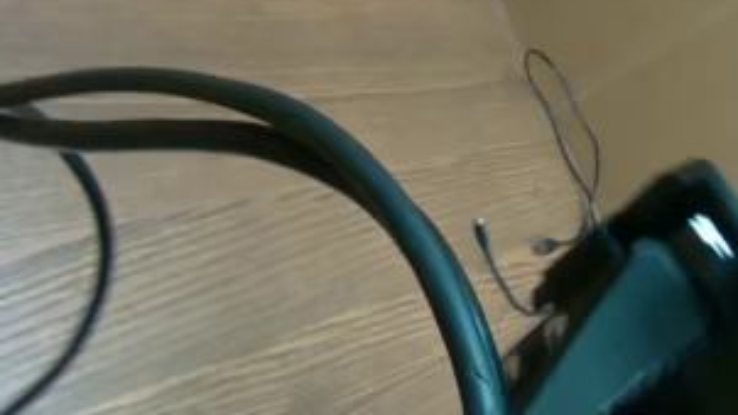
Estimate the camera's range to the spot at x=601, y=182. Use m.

1.003 m

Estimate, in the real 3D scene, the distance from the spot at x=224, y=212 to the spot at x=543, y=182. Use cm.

43.5 cm

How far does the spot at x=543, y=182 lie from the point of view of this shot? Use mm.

967 mm

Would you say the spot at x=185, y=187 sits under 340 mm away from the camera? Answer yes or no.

no

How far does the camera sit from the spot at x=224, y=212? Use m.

0.684 m

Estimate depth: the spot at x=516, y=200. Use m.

0.923 m

